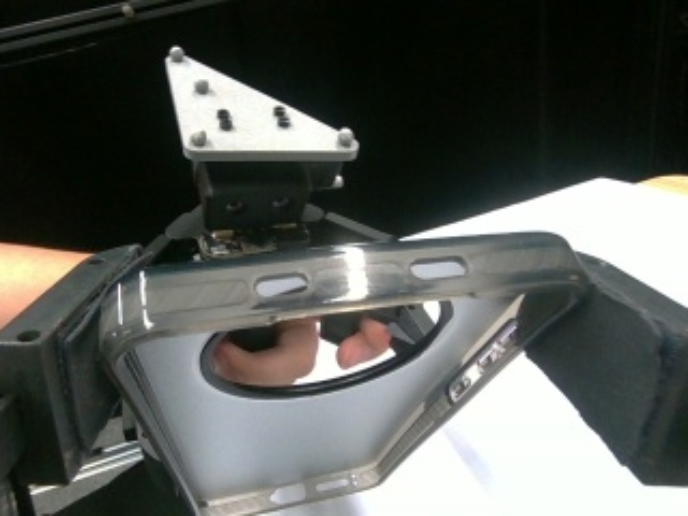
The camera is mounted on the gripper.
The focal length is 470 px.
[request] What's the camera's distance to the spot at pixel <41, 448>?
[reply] 6.6cm
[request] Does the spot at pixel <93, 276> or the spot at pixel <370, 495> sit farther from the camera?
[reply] The spot at pixel <370, 495>
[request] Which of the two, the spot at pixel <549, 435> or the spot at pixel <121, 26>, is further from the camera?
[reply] The spot at pixel <121, 26>
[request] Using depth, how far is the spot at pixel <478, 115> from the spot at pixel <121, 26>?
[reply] 89.2cm
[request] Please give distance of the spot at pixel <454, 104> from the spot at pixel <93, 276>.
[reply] 127.4cm
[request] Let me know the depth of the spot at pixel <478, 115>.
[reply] 128.2cm
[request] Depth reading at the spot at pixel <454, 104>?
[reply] 124.6cm
